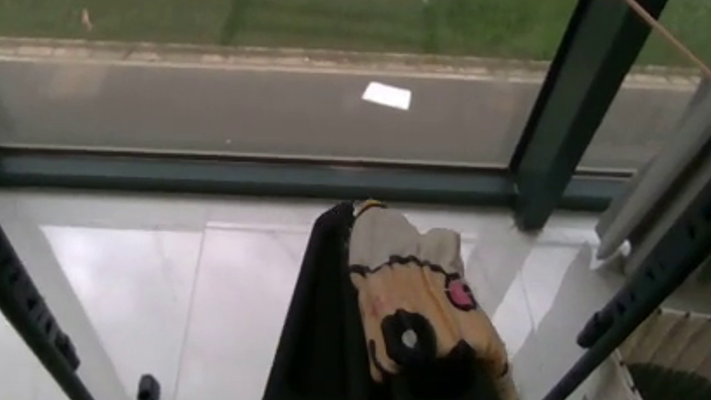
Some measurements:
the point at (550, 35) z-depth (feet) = 4.3
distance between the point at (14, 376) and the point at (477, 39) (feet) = 4.1
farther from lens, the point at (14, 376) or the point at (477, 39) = point at (477, 39)
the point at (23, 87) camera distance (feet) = 4.3
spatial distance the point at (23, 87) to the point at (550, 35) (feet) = 4.1
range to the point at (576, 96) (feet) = 4.2
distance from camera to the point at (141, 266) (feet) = 4.3
